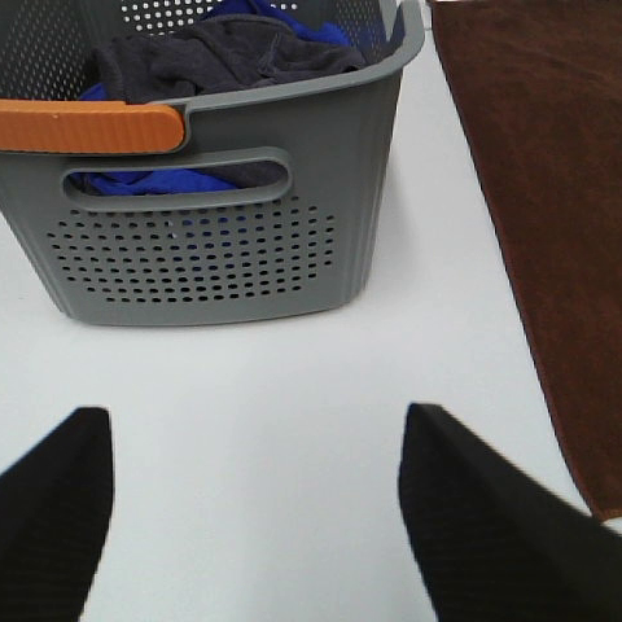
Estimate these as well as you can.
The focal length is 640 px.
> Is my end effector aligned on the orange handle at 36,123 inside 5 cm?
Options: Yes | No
No
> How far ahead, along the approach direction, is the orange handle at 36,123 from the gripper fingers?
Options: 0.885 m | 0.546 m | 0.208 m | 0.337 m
0.208 m
